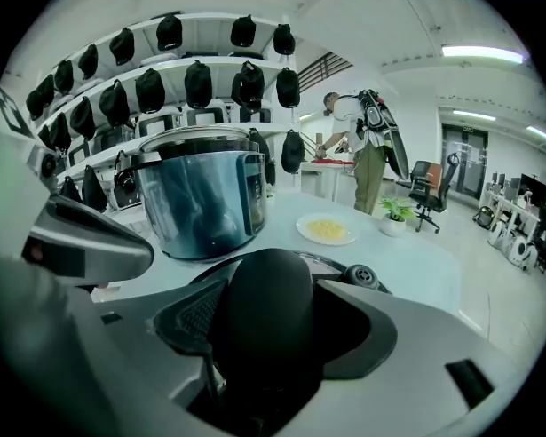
Question: Farther one, the spot at pixel (259, 221) or the person @ (367, 148)?
(A) the spot at pixel (259, 221) (B) the person @ (367, 148)
Answer: (B) the person @ (367, 148)

Question: How much farther off is the spot at pixel (320, 115) than the spot at pixel (339, 227)?
(A) 331.0 cm (B) 687.5 cm
Answer: (A) 331.0 cm

Question: Which is the closer of the two, the spot at pixel (285, 280) or the spot at pixel (297, 183)?
(A) the spot at pixel (297, 183) (B) the spot at pixel (285, 280)
Answer: (B) the spot at pixel (285, 280)

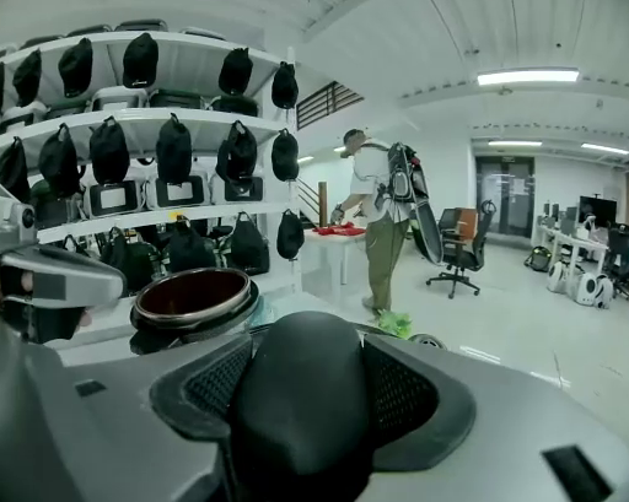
Question: Farther one, the spot at pixel (446, 172) or the black pressure cooker pot @ (195, 295)?
(A) the spot at pixel (446, 172) (B) the black pressure cooker pot @ (195, 295)
Answer: (A) the spot at pixel (446, 172)

Question: How much farther off is the spot at pixel (417, 95) than the spot at pixel (274, 394)?
(A) 353.6 cm (B) 215.6 cm
Answer: (B) 215.6 cm

Question: Which is the closer of the two, the spot at pixel (398, 324) or the spot at pixel (455, 291)?
(A) the spot at pixel (398, 324) (B) the spot at pixel (455, 291)
Answer: (A) the spot at pixel (398, 324)

